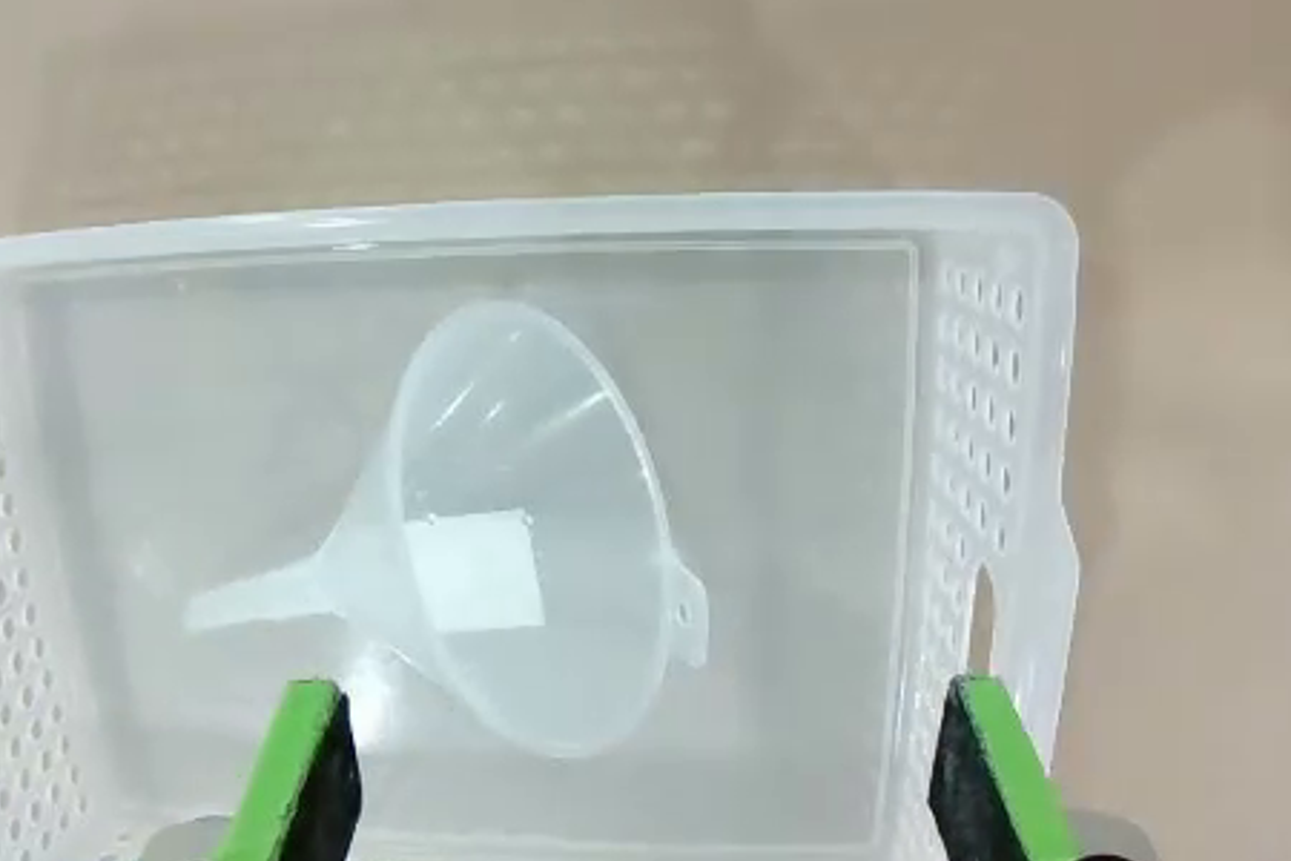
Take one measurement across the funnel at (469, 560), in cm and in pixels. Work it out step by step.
Real size ≈ 10.5 cm
Opposite edges: (364, 466), (640, 713)
Size in the image = sqrt((640 - 364)^2 + (713 - 466)^2) = 370 px
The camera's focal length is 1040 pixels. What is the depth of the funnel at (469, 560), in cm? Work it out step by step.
Depth = focal length * real size / size in the image = 1040 * 10.5 / 370 = 29.5 cm
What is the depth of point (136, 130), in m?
0.262
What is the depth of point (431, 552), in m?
0.285
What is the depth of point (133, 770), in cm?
31.7
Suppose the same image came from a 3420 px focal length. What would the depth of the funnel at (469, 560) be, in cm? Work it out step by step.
Depth = focal length * real size / size in the image = 3420 * 10.5 / 370 = 97.1 cm
